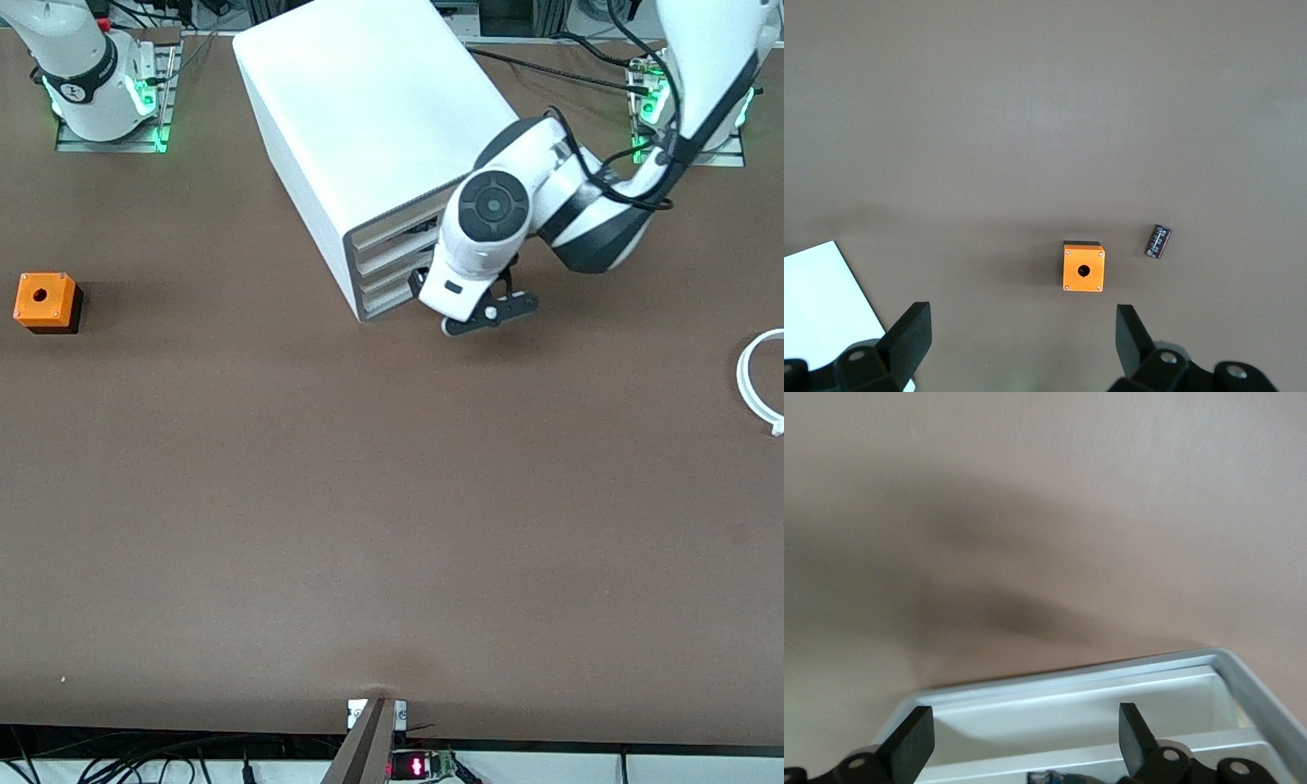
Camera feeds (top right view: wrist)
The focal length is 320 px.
what depth is point (861, 320) at
A rough figure will do. Tell me briefly.
The depth is 24 in.
Does the orange cube located at (1083, 267) fall at a range of less than 60 in from the camera?
yep
Less than 10 in between the lens and point (1196, 334)?
nope
How far does the camera sit from point (1228, 229)? A rough figure will do. Tell me briefly.
The camera is 25 in from point (1228, 229).
Work out how far point (1030, 174) is from the camera's viewpoint. A rough figure will do. Tell me briefly.
24 in from the camera.
Camera-to-point (853, 270) range? A rough figure will do. Tell me briefly.
Somewhere near 25 in.
Let me check the distance from point (1228, 229) to the orange cube located at (1083, 267). A rough figure will do. Tell me briefly.
Straight line: 12 in.
At what distance from the camera does point (807, 70) appear? A rough figure will do. Tell me briefly.
Close to 23 in.
